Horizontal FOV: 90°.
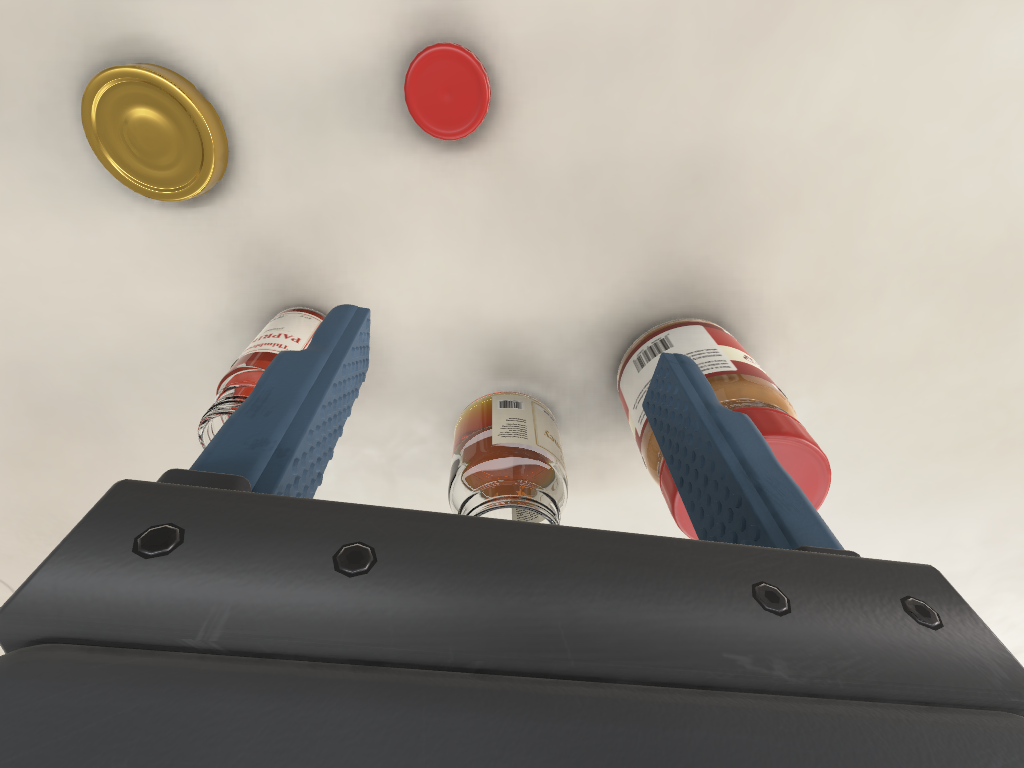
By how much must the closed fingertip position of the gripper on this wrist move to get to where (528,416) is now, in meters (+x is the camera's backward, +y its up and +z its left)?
(-0.155, -0.027, -0.009)

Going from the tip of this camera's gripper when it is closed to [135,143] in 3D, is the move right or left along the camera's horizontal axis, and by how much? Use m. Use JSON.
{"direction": "left", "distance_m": 0.176}

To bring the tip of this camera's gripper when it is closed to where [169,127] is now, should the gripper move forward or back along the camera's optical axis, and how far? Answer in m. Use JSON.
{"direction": "forward", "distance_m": 0.083}

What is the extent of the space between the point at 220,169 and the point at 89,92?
0.182 ft

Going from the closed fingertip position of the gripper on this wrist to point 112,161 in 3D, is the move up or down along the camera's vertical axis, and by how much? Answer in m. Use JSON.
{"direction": "up", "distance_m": 0.098}

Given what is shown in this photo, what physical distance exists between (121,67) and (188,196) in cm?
5.5

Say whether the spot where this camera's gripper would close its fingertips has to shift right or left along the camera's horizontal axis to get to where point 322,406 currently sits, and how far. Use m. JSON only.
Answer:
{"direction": "left", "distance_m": 0.039}

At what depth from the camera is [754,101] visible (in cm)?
24.9

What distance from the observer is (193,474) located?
76mm

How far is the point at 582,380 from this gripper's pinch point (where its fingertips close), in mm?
183

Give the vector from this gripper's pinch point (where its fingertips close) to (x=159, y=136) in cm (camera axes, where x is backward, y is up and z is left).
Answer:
(-8.4, 10.7, 16.4)

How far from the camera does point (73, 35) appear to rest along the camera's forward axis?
22.7cm

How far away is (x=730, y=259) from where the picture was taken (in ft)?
0.953

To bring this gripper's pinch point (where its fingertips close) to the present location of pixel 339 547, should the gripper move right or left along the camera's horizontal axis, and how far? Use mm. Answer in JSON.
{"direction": "left", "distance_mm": 21}

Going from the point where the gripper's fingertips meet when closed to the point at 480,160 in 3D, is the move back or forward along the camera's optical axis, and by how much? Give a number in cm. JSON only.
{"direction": "forward", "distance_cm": 10.6}

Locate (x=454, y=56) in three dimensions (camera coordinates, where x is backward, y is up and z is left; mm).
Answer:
(-220, 141, 25)

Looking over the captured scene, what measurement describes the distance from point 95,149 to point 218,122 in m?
0.057

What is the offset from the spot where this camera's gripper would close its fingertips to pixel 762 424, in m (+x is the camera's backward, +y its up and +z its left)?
(-0.066, -0.025, -0.106)

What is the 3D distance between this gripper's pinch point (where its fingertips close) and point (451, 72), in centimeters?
14.9

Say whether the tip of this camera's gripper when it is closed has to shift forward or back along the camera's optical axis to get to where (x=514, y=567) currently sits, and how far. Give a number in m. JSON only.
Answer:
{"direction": "back", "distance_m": 0.092}
